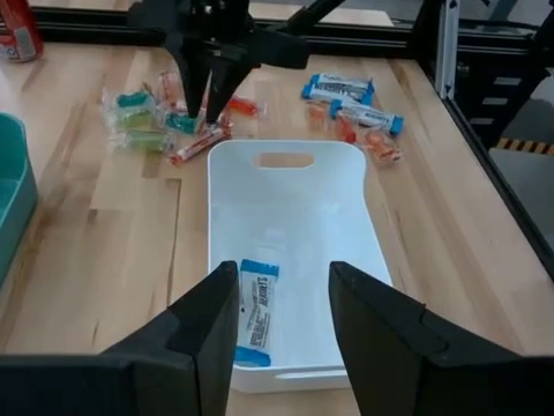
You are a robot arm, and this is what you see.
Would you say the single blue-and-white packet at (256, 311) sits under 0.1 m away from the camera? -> nope
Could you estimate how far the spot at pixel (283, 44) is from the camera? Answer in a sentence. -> The spot at pixel (283, 44) has a depth from the camera of 0.312 m.
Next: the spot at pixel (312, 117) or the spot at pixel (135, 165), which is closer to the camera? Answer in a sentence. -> Of the spot at pixel (135, 165) and the spot at pixel (312, 117), the one nearer the lens is the spot at pixel (135, 165).
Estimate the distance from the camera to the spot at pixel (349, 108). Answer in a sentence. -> The camera sees the spot at pixel (349, 108) at a depth of 0.503 m.
